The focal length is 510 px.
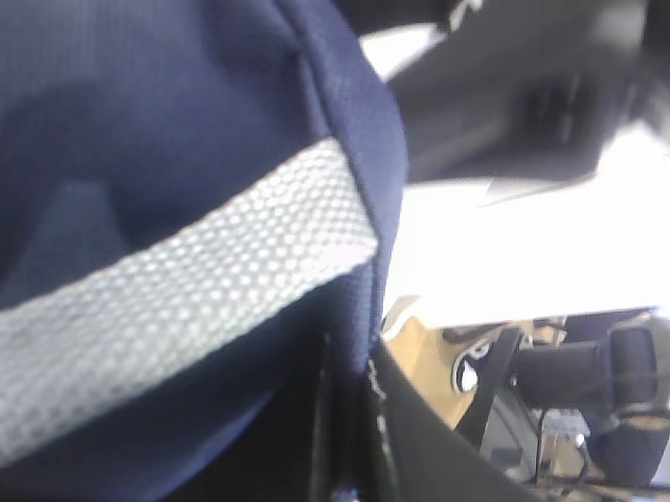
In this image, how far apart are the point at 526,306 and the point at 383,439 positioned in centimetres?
144.2

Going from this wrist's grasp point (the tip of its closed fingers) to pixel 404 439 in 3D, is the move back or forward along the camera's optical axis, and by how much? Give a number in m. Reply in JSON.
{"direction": "back", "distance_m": 0.046}

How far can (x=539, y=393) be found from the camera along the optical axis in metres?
0.583

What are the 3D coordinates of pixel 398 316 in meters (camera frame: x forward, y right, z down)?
(1.620, 0.198, 0.260)

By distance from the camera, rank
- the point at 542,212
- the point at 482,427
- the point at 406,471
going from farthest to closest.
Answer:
the point at 542,212, the point at 482,427, the point at 406,471

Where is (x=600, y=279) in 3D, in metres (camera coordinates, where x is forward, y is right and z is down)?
(1.184, 0.604, 0.105)

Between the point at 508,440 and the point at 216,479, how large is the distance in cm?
59.1

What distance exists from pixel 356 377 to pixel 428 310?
1606 mm

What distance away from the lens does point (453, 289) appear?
4.943ft

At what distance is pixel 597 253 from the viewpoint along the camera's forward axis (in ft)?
3.735

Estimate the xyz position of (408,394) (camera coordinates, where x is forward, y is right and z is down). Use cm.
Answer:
(8.8, 1.3, 2.7)

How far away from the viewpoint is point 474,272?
4.621 ft

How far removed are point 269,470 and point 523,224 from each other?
1.227 m

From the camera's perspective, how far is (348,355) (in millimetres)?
97

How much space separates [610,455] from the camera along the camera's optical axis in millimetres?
639

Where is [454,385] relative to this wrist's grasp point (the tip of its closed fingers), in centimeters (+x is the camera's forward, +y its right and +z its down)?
(179.0, 43.9, 52.8)

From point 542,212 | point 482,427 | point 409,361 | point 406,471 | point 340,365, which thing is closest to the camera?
point 406,471

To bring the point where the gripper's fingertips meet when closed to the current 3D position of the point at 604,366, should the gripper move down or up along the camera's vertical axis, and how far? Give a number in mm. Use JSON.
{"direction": "down", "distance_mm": 109}

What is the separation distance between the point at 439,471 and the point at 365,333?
0.109 ft

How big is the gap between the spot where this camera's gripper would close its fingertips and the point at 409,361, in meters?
1.680

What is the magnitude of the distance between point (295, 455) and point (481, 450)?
1.809 ft

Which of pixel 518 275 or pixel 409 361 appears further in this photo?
pixel 409 361

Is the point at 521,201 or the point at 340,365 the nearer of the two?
the point at 340,365

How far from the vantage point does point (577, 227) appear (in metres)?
1.123

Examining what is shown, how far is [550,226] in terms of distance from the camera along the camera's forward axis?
3.837 ft

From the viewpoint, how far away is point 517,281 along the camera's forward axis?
53.28 inches

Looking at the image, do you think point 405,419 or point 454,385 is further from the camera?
point 454,385
